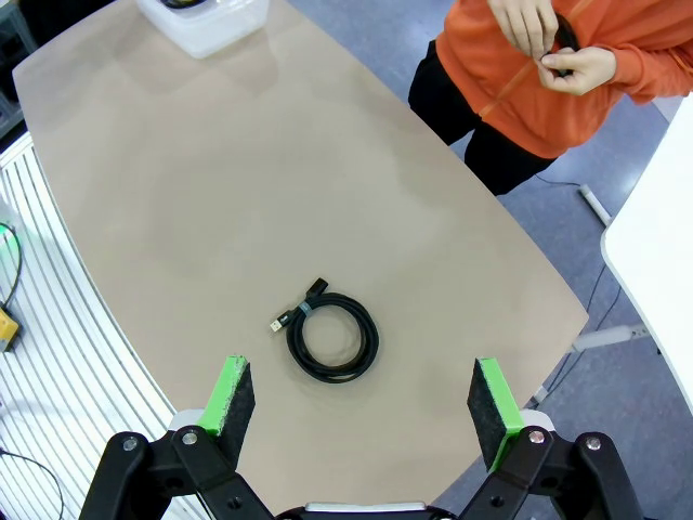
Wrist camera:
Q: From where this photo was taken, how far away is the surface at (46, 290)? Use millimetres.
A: roughly 615 mm
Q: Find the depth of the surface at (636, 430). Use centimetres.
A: roughly 148.0 cm
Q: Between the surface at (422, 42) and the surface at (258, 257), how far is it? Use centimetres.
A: roughly 197.0 cm
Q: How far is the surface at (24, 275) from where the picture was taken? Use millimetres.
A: roughly 614 mm
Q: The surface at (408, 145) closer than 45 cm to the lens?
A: no
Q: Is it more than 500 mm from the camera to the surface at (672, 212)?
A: yes
